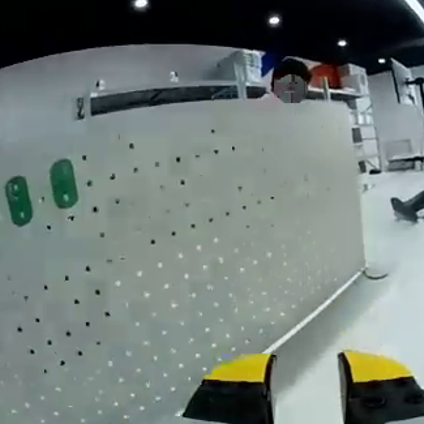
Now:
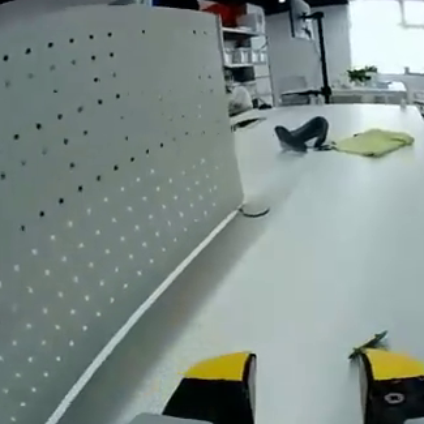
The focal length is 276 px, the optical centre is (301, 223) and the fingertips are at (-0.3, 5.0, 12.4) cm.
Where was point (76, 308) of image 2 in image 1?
[196, 337]
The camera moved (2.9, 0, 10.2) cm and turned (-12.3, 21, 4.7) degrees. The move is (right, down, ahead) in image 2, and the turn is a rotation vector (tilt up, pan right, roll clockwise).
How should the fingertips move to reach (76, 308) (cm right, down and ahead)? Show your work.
Same point in image 1: (196, 337)
Lens distortion: too large to triangulate
Depth by eye ≈ 20.9 cm
Right of the camera ≈ -23.9 cm
Down from the camera ≈ 9.0 cm
From the fingertips = (right, down, depth) − fingertips = (-23.9, 9.0, 20.9) − (-0.3, 5.0, 12.4) = (-23.6, 4.0, 8.5) cm
Between the fingers? no
